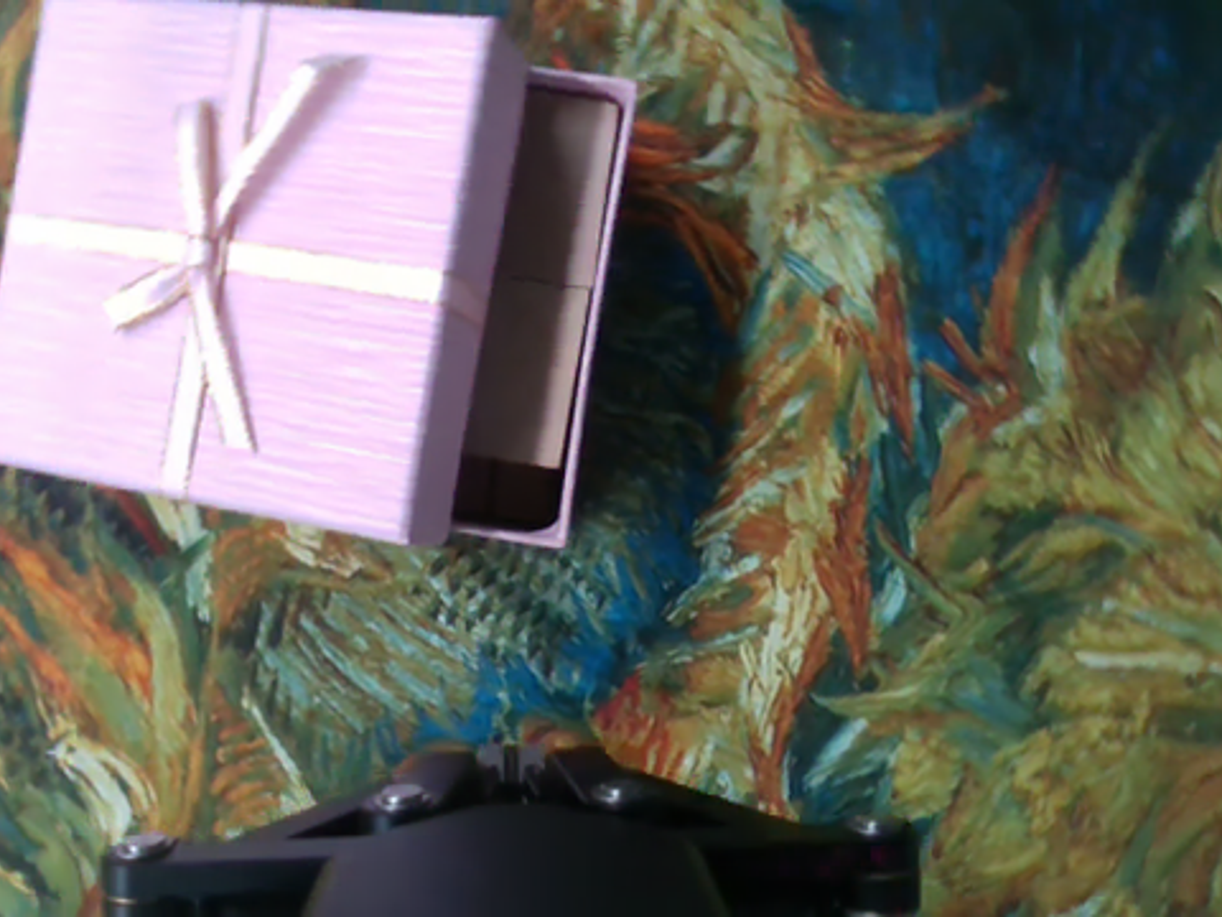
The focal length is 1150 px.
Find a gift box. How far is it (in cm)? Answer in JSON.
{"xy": [563, 304], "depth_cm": 36.2}
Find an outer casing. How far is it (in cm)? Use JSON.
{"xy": [243, 268], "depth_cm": 34.1}
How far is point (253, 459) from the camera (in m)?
0.340
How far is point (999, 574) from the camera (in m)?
0.429
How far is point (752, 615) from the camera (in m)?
0.428
